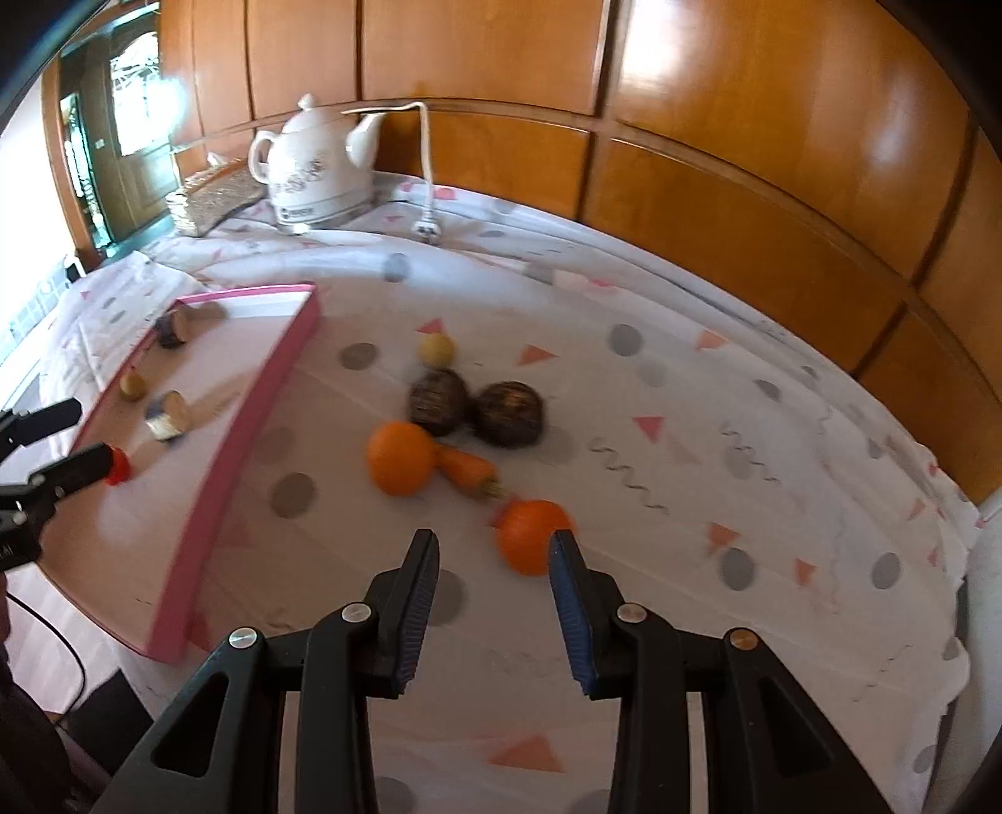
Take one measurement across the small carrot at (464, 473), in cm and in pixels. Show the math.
Physical size ≈ 2.1 cm
Edge pixels: (459, 490), (471, 454)
Apparent size = sqrt((471 - 459)^2 + (490 - 454)^2) = 38 px
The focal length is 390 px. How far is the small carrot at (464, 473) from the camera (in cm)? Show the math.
Distance = focal length * physical size / apparent size = 390 * 2.1 / 38 = 21.6 cm
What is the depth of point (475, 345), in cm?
29.3
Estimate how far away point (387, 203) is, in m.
0.465
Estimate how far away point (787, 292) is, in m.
0.301
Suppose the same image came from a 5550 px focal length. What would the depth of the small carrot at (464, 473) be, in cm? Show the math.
Distance = focal length * physical size / apparent size = 5550 * 2.1 / 38 = 306.7 cm
